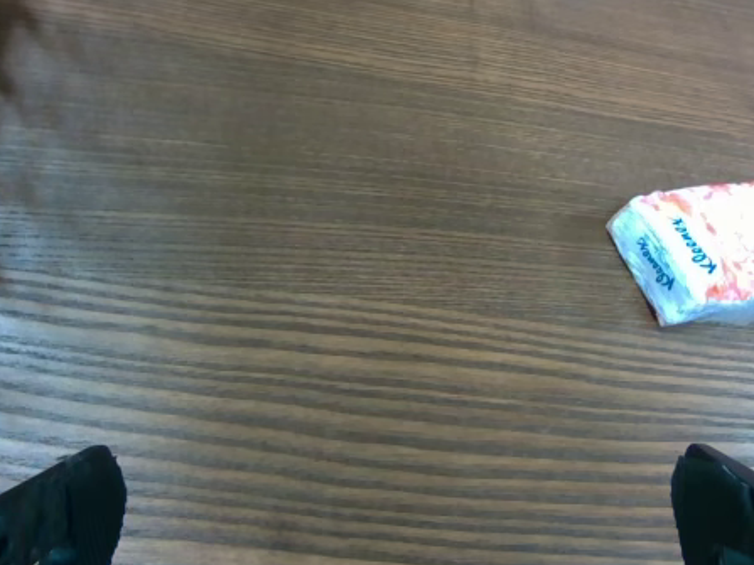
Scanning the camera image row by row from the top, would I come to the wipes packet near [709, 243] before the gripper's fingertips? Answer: Yes.
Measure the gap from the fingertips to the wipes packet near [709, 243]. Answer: About 189mm.
